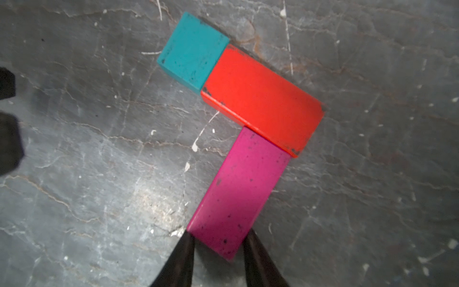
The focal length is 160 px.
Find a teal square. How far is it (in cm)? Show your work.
Pixel: (192, 50)
Endpoints: (169, 38), (214, 66)
Apparent size = sqrt((214 - 169)**2 + (66 - 38)**2) = 53 px
Physical size ~ 2.8 cm
Distance = focal length * physical size / apparent size = 160 * 2.8 / 53 = 8.5 cm
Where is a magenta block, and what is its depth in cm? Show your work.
Pixel: (240, 189)
Endpoints: (208, 246), (267, 141)
Apparent size = sqrt((267 - 208)**2 + (246 - 141)**2) = 120 px
Physical size ~ 5.9 cm
Distance = focal length * physical size / apparent size = 160 * 5.9 / 120 = 7.9 cm
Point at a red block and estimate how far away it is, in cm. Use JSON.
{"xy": [263, 99], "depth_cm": 8.1}
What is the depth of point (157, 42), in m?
0.102
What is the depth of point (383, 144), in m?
0.091
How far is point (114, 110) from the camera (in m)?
0.104
